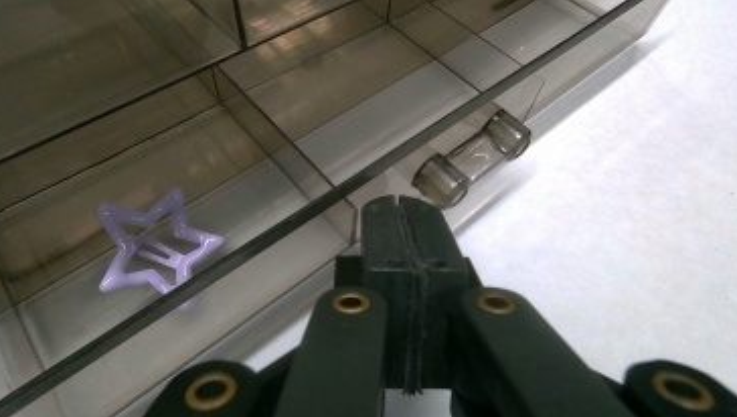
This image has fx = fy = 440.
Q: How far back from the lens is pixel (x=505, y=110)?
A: 11.9 centimetres
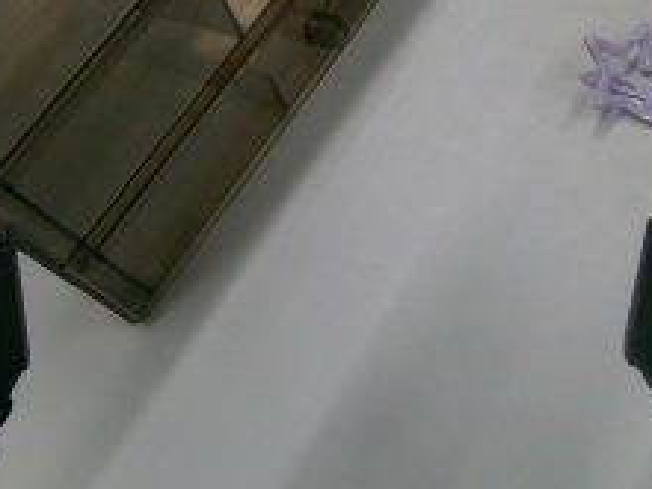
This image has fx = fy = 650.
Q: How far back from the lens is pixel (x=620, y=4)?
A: 19.5 centimetres
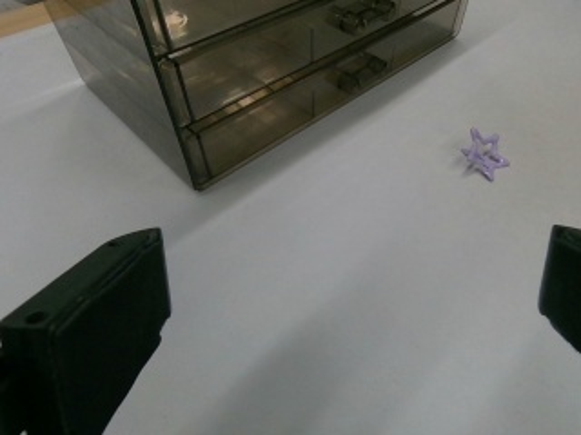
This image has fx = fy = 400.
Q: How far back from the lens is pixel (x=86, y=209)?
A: 19.8 centimetres
